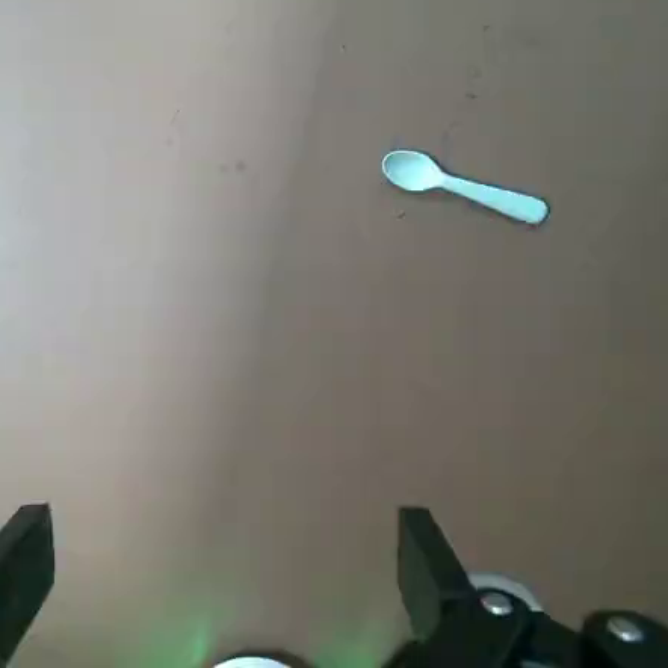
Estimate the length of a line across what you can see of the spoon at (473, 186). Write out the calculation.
True size: about 15.7 cm
Endpoints: (381, 163), (548, 206)
Size in the image = sqrt((548 - 381)^2 + (206 - 163)^2) = 172 px
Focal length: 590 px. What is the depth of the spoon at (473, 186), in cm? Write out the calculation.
Distance = focal length * true size / size in the image = 590 * 15.7 / 172 = 53.9 cm
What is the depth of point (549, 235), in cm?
53.4
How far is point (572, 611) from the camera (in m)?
0.623
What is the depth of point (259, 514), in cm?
60.7
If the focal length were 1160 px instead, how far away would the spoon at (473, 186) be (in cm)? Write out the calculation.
Distance = focal length * true size / size in the image = 1160 * 15.7 / 172 = 105.9 cm
